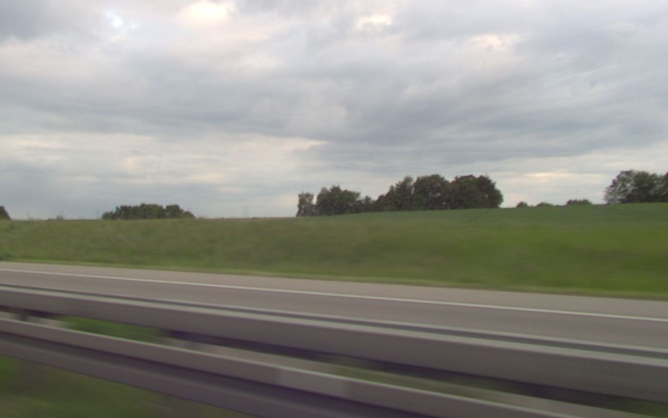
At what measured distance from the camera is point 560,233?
27466 mm

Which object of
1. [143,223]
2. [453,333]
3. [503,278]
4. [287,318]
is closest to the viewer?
[453,333]

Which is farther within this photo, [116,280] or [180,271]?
[180,271]

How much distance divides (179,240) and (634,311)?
1018 inches

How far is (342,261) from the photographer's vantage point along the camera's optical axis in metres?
26.1

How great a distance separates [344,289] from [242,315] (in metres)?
6.15

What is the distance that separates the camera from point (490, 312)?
1451 cm

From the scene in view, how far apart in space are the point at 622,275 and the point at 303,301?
31.2ft

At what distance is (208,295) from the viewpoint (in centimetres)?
1810

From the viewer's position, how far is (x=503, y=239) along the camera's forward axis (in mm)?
27008

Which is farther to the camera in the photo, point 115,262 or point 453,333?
point 115,262

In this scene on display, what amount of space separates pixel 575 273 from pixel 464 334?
10.9m

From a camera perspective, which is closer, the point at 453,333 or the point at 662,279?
the point at 453,333

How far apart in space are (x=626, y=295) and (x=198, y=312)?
10355mm

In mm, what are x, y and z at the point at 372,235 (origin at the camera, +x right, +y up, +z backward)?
(1579, -1120, -29104)

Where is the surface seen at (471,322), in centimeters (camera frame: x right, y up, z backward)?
(256, -208, -1314)

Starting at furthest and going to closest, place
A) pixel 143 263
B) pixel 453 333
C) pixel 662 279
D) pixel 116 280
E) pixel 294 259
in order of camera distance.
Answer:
pixel 143 263 > pixel 294 259 > pixel 116 280 > pixel 662 279 > pixel 453 333

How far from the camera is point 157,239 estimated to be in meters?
37.1

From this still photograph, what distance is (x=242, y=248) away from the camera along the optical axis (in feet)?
104

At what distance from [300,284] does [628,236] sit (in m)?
12.1

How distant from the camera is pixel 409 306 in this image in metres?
15.9

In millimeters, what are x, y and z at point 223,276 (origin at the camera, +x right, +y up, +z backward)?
(-4068, -2393, -24406)

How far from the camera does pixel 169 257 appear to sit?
3204cm
